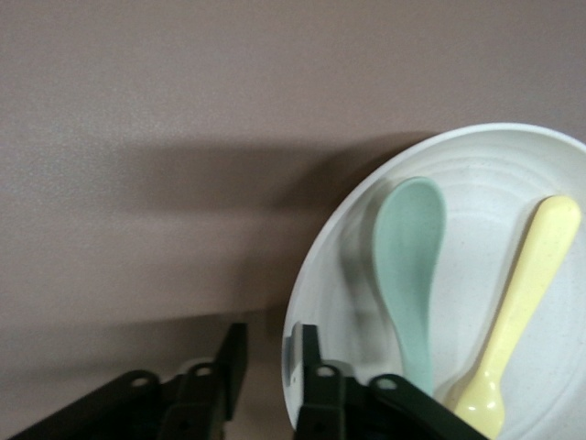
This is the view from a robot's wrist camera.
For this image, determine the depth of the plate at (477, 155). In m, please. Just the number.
0.176

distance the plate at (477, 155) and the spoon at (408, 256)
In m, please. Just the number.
0.061

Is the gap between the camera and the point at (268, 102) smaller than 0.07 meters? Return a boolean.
false

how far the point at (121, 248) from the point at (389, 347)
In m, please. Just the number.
0.142

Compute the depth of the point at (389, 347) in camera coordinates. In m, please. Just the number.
0.188

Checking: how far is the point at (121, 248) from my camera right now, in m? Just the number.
0.154

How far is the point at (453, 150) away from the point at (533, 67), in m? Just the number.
0.067

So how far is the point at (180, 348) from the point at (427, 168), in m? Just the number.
0.146

